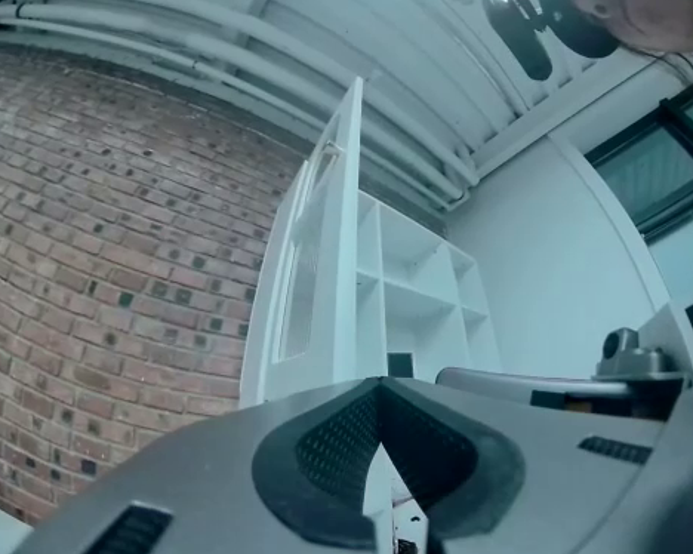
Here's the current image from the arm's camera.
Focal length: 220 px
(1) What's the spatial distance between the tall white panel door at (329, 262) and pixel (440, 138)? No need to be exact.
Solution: The segment joining the tall white panel door at (329, 262) and pixel (440, 138) has a length of 1.79 m.
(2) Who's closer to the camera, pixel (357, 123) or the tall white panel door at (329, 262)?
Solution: Comparing how far pixel (357, 123) and the tall white panel door at (329, 262) are from the camera, the nearer is the tall white panel door at (329, 262).
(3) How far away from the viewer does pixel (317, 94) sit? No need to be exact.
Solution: Seen from the camera, pixel (317, 94) lies at a depth of 0.93 m.
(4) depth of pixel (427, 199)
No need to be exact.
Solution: The camera's distance to pixel (427, 199) comes out to 1.64 m.
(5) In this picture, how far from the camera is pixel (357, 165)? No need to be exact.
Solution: The camera's distance to pixel (357, 165) comes out to 0.25 m.
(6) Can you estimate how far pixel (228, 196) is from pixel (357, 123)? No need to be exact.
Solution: Measured in 3D, the distance from pixel (357, 123) to pixel (228, 196) is 0.70 m.
